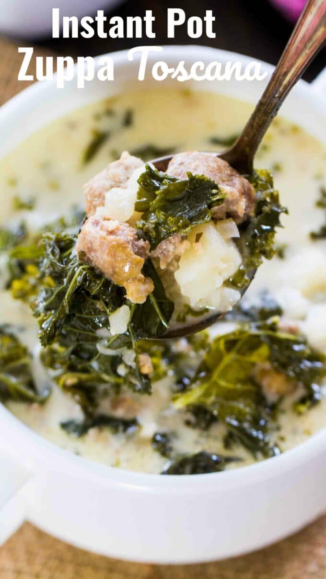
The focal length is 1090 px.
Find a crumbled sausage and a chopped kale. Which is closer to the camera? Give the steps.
Crumbled sausage: pixel (222, 179), depth ≈ 35.0 cm
Chopped kale: pixel (240, 384), depth ≈ 41.5 cm
Comparison: 35.0 < 41.5
Answer: crumbled sausage
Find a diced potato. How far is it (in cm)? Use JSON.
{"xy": [209, 268], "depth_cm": 33.3}
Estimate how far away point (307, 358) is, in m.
0.42
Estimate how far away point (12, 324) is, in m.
0.43
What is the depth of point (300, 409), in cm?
40.9
